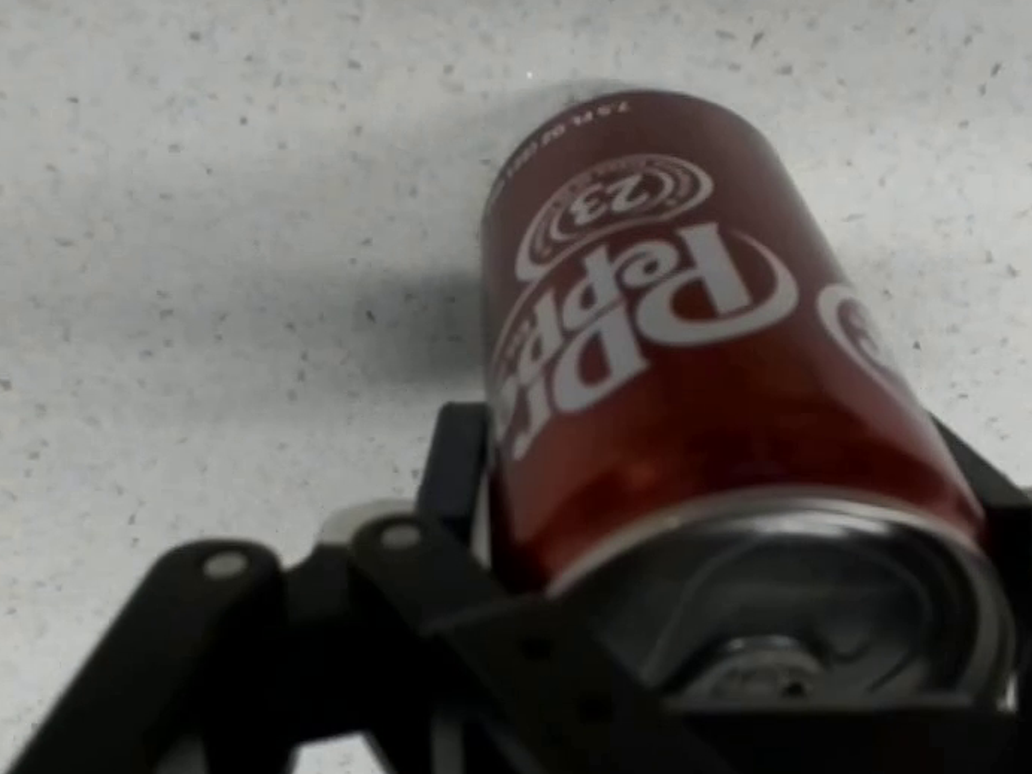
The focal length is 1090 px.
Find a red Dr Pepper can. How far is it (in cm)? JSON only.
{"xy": [735, 504], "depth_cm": 11.6}
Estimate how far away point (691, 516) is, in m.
0.12
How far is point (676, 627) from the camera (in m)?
0.12
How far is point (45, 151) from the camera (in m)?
0.20
